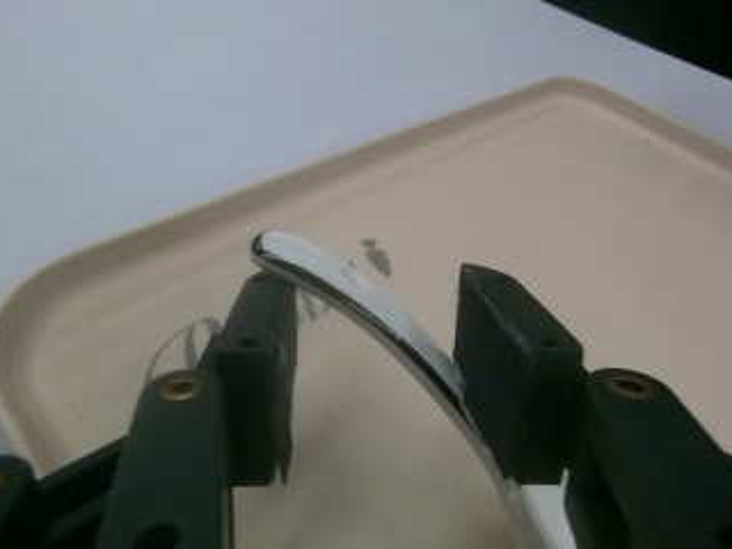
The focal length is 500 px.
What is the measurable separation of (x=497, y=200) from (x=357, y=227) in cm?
7.6

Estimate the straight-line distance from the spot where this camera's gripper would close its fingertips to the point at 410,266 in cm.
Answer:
7.6

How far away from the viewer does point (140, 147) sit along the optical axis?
19.9 centimetres

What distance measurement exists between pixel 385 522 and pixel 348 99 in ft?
0.72

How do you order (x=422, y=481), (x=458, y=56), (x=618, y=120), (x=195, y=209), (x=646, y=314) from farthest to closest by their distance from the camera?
(x=458, y=56), (x=618, y=120), (x=646, y=314), (x=195, y=209), (x=422, y=481)

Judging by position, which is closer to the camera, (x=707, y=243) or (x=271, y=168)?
(x=271, y=168)

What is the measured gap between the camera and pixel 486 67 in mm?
354

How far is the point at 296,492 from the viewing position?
0.12 metres

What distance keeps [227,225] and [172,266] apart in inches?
1.04

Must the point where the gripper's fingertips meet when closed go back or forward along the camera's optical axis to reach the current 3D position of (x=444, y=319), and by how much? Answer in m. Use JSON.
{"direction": "forward", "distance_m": 0.059}

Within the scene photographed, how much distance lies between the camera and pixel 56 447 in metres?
0.11

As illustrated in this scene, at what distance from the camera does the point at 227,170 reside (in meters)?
0.20

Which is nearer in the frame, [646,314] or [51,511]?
[51,511]

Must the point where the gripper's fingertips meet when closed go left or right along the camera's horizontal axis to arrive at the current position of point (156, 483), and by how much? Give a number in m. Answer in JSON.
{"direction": "left", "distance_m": 0.024}

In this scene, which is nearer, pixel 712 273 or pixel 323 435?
pixel 323 435

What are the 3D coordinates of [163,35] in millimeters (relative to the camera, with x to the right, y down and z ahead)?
(-117, -138, 275)

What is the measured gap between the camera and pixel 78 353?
12.9 cm

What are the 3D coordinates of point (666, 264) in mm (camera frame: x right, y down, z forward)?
(134, -5, 231)

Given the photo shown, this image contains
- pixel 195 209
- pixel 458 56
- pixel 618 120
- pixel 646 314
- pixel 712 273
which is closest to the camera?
pixel 195 209

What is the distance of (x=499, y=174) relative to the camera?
249 mm

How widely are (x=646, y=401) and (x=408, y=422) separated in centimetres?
8.1

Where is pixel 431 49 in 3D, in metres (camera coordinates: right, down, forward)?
(0.046, -0.161, 0.357)

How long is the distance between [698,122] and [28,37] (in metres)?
0.43

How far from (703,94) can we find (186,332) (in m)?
0.46

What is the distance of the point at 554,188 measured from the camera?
0.25 m

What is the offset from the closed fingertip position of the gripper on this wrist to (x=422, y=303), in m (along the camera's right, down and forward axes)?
(0.017, 0.003, 0.062)

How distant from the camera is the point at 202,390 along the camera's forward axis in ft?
0.22
